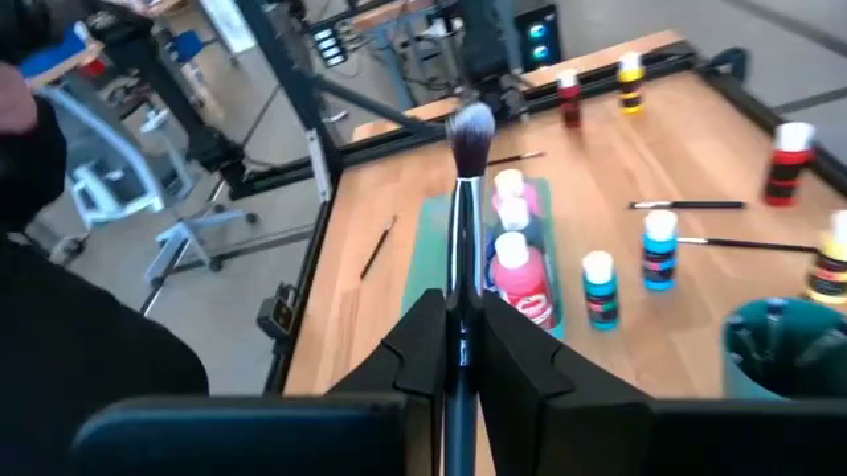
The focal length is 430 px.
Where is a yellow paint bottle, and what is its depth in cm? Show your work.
Position in the image: (630, 70)
Edges: (631, 52), (631, 113)
Apparent size = 113 − 52 = 61 px
Actual size ≈ 10.0 cm
Depth = focal length × actual size ÷ apparent size = 430 × 10.0 ÷ 61 = 70.5 cm
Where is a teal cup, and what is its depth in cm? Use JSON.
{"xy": [784, 357], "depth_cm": 32.8}
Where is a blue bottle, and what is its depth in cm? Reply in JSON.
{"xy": [659, 222], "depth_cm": 43.6}
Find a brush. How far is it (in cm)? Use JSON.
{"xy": [471, 124], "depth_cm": 9.2}
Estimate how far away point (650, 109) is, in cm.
74.0
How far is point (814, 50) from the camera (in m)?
2.043
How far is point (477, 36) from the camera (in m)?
0.757
